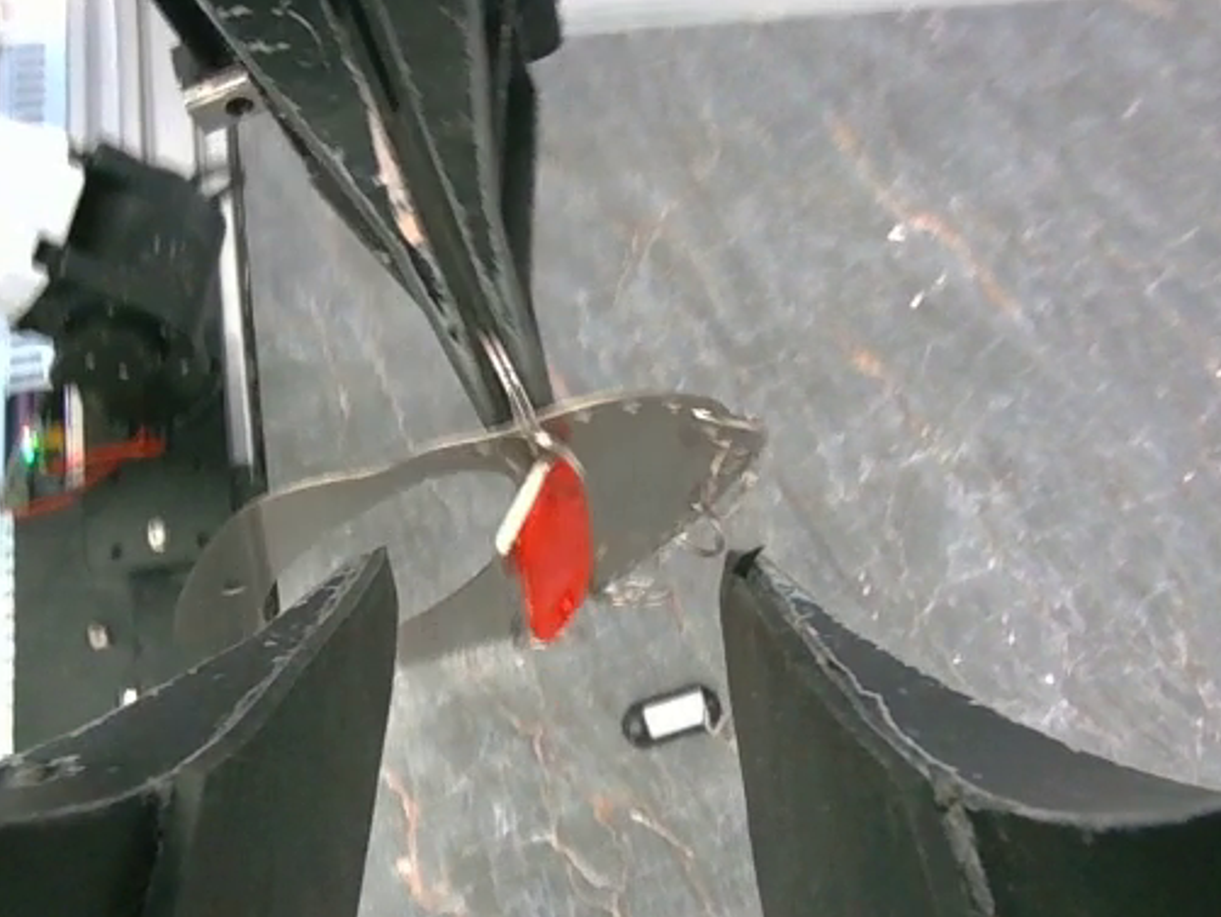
A grasp on the red tag near x=541, y=538 requires a jaw opening of about 0.02 meters.
